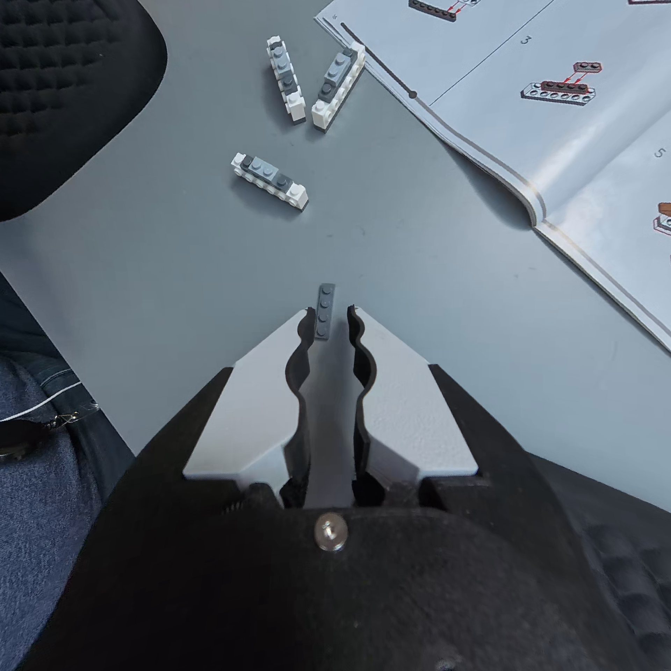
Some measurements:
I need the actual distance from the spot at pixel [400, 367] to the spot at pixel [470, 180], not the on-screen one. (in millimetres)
134
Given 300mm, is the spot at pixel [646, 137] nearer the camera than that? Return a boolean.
true
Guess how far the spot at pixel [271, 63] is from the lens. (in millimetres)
184
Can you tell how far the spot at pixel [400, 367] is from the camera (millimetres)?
95
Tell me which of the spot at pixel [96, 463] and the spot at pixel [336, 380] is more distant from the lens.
spot at pixel [96, 463]
